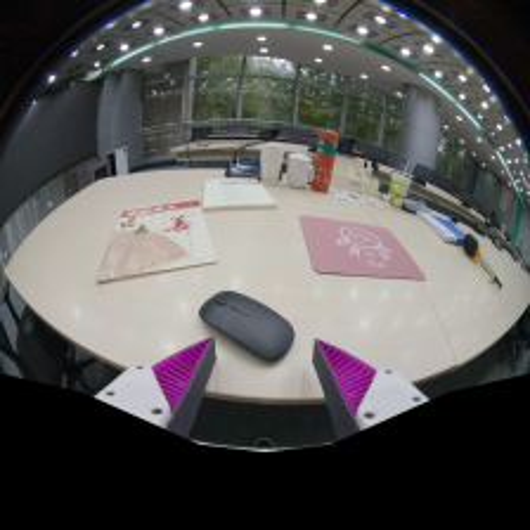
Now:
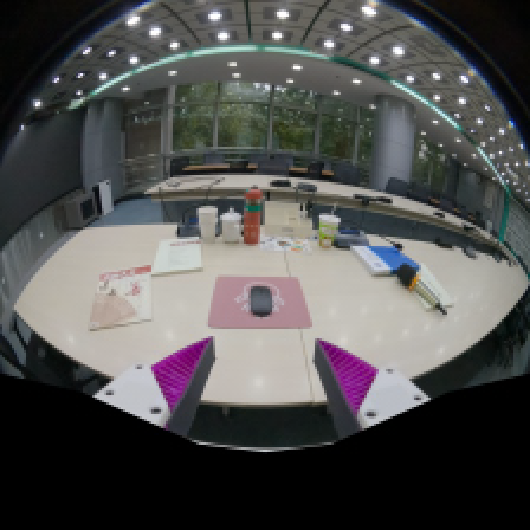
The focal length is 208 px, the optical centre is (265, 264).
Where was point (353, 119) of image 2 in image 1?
[379, 104]
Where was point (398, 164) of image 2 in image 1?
[424, 152]
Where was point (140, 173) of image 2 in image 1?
[158, 143]
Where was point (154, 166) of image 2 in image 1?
[173, 136]
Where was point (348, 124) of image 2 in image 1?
[372, 109]
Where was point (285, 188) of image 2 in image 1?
hidden
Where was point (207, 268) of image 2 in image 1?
[280, 207]
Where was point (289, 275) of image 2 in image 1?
[379, 226]
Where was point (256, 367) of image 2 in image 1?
[399, 328]
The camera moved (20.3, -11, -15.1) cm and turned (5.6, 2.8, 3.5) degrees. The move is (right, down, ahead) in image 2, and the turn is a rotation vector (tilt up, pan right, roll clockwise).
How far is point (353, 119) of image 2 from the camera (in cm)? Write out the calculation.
In image 1: (379, 104)
Lens distortion: too large to triangulate
Estimated depth ≈ 440.4 cm
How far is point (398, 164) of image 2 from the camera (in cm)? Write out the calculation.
In image 1: (424, 152)
Lens distortion: too large to triangulate
Estimated depth ≈ 324.8 cm
